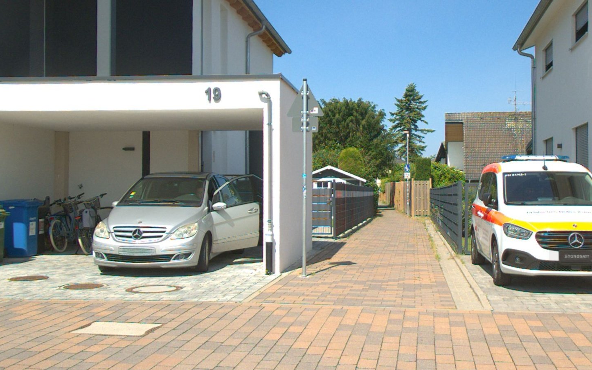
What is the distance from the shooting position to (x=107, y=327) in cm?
675

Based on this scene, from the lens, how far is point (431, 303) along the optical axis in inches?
309

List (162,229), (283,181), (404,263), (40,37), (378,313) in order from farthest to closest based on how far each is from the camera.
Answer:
(40,37) → (404,263) → (283,181) → (162,229) → (378,313)

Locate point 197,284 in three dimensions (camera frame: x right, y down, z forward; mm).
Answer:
(-1389, 1339, 9469)

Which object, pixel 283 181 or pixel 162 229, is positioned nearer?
pixel 162 229

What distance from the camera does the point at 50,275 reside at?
34.4 feet

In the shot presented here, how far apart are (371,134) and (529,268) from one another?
3954cm

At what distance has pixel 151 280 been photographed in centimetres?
997

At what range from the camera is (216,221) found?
36.7ft

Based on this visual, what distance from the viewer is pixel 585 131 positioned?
49.0 ft

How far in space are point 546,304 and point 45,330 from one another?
5.51m

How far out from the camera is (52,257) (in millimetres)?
13036

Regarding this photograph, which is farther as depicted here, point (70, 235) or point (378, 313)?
point (70, 235)

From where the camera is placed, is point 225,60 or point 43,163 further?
point 225,60

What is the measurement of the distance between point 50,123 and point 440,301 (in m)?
8.80

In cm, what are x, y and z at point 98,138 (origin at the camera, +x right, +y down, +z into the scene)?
(-457, -102, 1558)

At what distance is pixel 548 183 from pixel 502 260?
11.5ft

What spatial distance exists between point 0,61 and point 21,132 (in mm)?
1520

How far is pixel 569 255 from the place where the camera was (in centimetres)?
829

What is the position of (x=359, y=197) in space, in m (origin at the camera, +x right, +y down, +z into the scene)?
(2.46, 0.45, 25.59)

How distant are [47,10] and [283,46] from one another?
10.1 metres

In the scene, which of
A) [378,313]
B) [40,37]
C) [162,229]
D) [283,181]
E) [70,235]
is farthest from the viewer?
[40,37]

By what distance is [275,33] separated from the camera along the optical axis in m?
21.9
